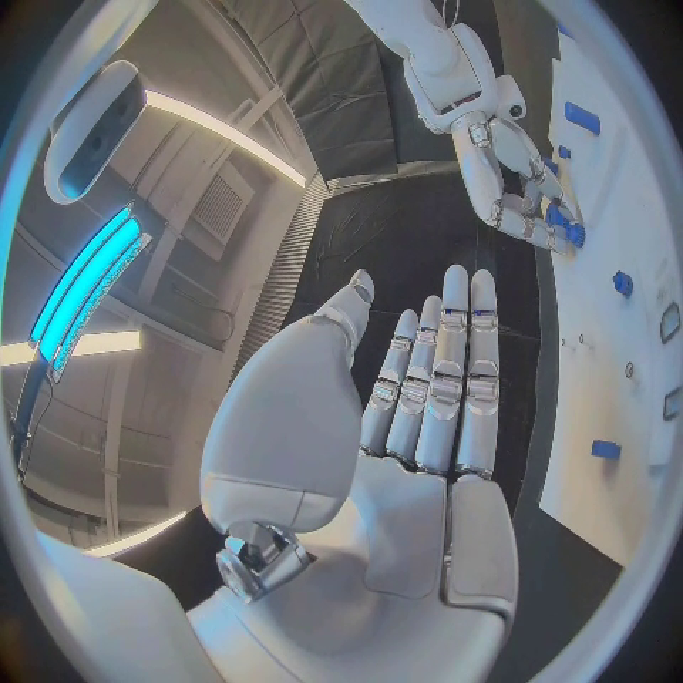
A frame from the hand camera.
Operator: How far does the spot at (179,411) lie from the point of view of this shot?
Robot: About 1.40 m.
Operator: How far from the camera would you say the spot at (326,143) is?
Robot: About 1.04 m.
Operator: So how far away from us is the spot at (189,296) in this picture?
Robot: About 1.46 m.
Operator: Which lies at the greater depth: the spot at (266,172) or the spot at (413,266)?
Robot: The spot at (266,172).
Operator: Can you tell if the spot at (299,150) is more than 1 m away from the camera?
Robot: Yes.
